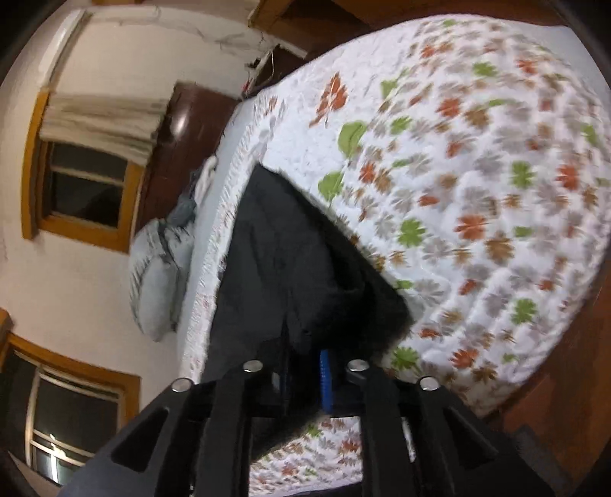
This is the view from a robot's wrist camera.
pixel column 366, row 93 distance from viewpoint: 14.3 centimetres.
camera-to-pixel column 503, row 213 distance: 7.0 centimetres.
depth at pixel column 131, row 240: 190.9 centimetres.
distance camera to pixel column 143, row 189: 167.8 centimetres.
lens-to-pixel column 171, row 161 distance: 163.3 centimetres.
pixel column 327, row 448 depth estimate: 13.3 centimetres.
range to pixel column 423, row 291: 9.5 centimetres.
